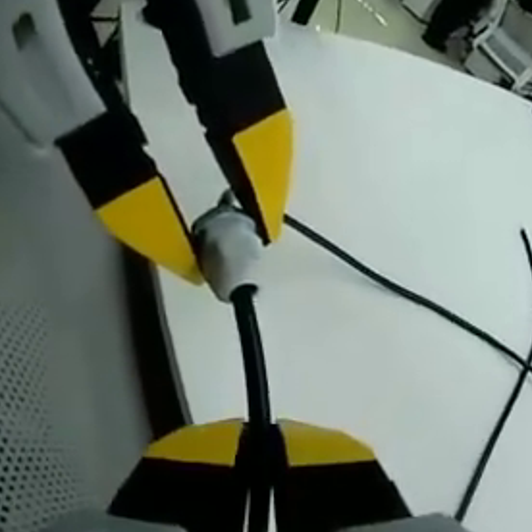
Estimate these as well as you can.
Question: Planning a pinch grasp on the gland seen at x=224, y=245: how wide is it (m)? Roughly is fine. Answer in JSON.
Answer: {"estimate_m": 0.02}

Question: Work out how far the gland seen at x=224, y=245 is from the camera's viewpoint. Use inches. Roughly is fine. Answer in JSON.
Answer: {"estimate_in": 5}

